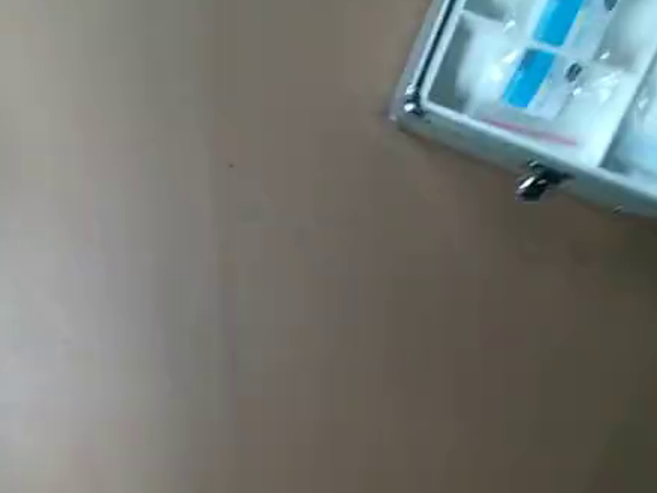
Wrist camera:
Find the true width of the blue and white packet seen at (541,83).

5.0 centimeters

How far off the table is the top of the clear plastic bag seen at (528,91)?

10.1 centimeters

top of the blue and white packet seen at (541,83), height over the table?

10.2 centimeters

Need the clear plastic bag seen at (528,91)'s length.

9.6 centimeters

